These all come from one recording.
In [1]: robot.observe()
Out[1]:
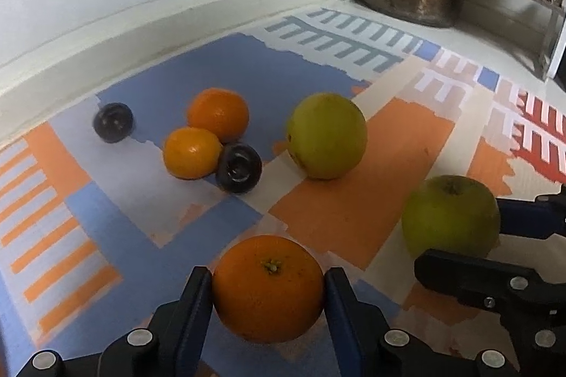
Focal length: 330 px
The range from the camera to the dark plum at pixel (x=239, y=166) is 7 inches.
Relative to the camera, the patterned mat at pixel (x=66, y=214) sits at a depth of 7 inches.
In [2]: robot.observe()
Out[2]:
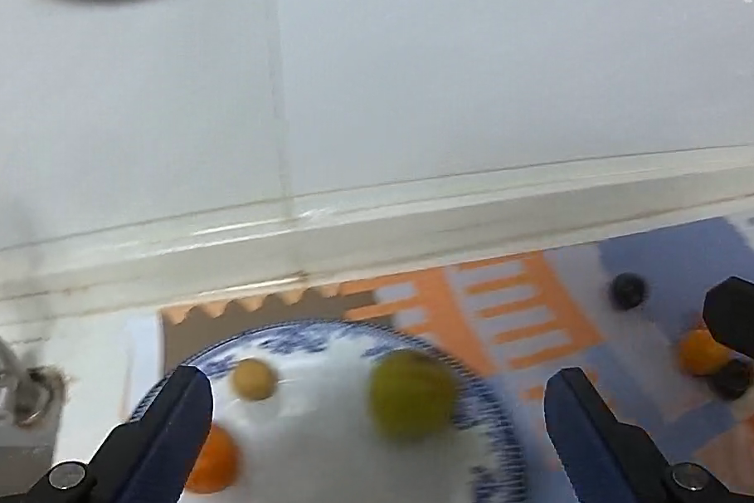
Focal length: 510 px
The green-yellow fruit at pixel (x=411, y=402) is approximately 2 inches in width.
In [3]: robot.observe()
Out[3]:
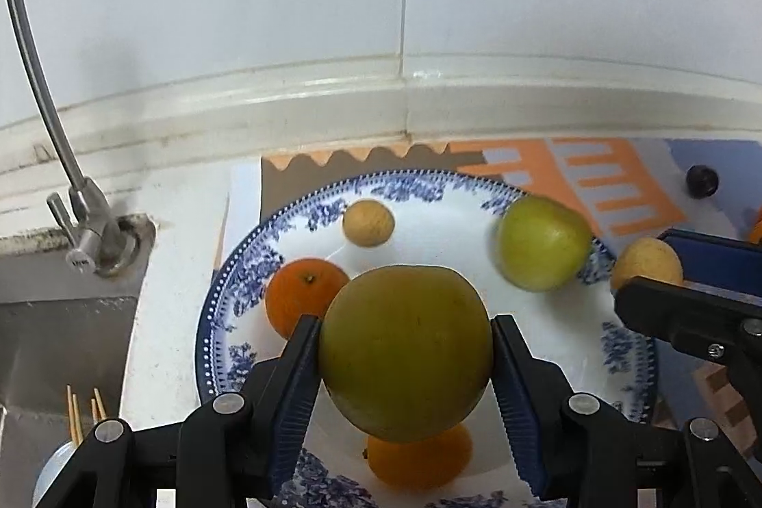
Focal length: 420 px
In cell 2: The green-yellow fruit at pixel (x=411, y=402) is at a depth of 10 inches.
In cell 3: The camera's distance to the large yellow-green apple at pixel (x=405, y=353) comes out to 4 inches.
